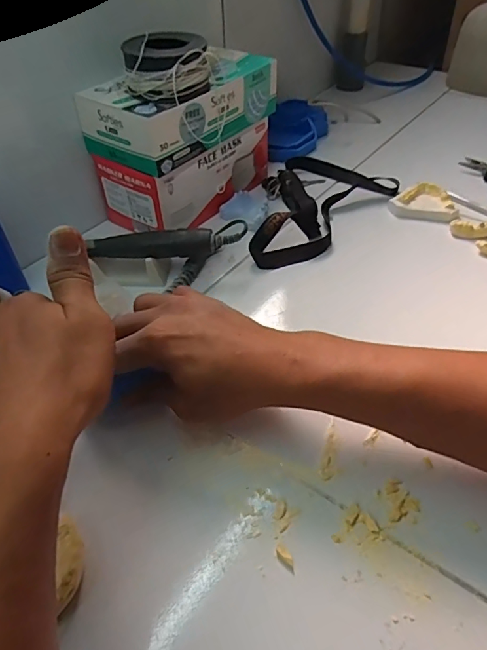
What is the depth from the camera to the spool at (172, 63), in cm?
46.2
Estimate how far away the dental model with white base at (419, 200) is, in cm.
56.1
